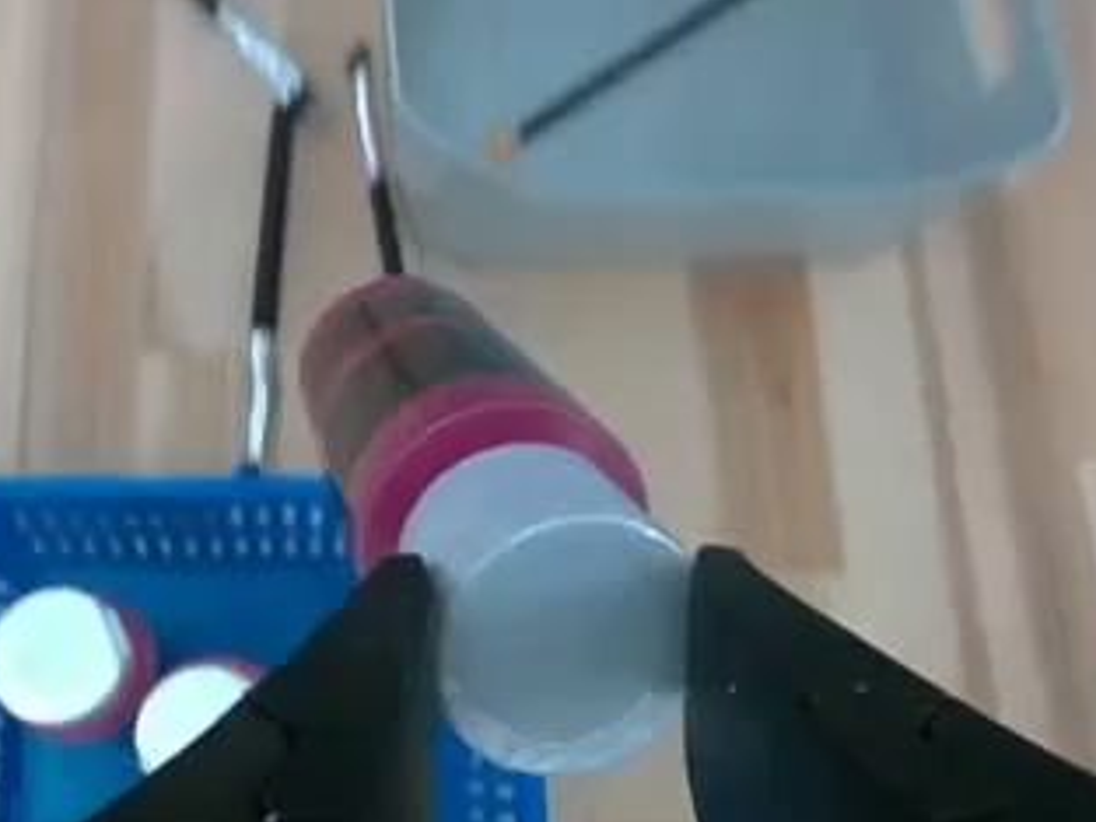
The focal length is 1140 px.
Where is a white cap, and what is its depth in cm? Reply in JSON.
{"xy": [54, 638], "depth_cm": 22.9}
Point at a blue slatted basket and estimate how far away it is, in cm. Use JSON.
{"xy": [201, 550], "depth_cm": 32.2}
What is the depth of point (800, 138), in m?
0.406
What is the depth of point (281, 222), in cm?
36.9
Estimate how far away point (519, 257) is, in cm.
36.6
